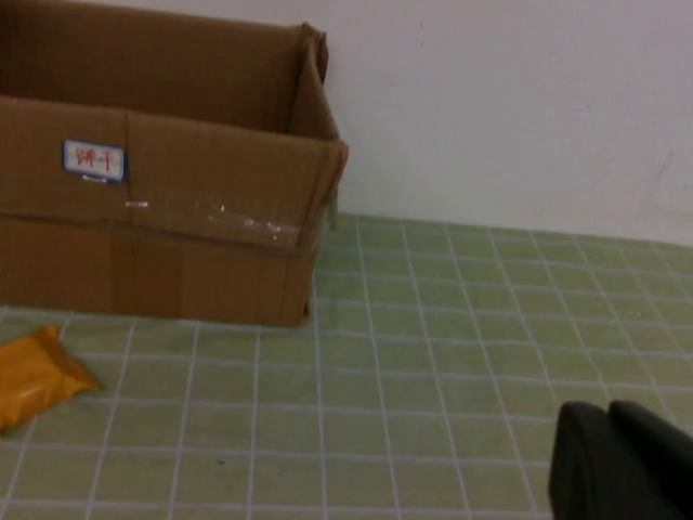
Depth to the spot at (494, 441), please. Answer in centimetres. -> Roughly 50.2 cm from the viewpoint.
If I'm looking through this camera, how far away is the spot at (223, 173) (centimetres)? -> Roughly 43.5 cm.
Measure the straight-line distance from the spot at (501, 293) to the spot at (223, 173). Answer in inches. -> Approximately 12.9 in.
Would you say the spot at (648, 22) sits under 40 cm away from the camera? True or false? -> False
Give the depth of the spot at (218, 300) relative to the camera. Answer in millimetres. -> I'd estimate 528 mm.
